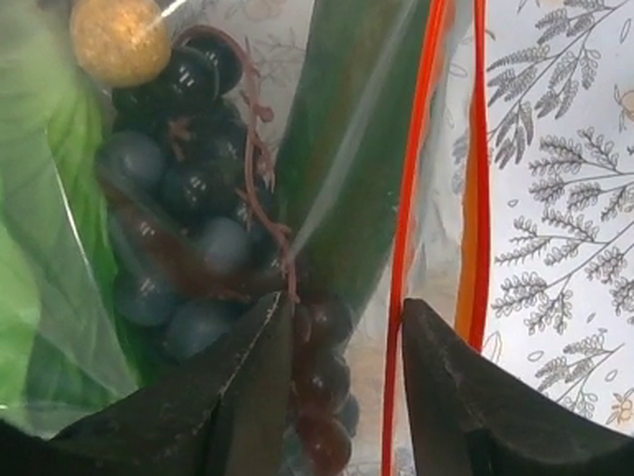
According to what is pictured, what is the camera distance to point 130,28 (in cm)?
15.0

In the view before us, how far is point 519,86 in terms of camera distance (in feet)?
0.840

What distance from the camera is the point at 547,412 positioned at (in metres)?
0.080

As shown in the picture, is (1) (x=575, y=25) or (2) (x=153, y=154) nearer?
(2) (x=153, y=154)

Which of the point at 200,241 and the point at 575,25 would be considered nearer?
the point at 200,241

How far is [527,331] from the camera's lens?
0.262m

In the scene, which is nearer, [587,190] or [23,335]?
[23,335]

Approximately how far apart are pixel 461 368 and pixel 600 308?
0.643 ft

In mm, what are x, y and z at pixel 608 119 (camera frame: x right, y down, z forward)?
(122, -50, 263)

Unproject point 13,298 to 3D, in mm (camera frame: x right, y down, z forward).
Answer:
(-60, 12, 130)

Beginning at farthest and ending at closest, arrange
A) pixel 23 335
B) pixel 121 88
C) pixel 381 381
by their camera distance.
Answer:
pixel 381 381 → pixel 121 88 → pixel 23 335

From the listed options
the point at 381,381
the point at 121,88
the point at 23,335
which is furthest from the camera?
the point at 381,381

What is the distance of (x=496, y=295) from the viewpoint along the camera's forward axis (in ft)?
0.850

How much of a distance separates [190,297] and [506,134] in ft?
0.502

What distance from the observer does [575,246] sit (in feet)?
0.863

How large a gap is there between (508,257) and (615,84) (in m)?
0.086

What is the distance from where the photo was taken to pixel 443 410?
8.1cm

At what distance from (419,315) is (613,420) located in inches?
7.49

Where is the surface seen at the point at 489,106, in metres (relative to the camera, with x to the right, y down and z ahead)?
(0.069, -0.053, 0.255)

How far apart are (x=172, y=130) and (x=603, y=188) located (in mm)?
183

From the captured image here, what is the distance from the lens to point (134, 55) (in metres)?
0.152

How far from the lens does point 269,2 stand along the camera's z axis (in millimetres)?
232

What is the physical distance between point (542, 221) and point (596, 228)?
0.025 metres
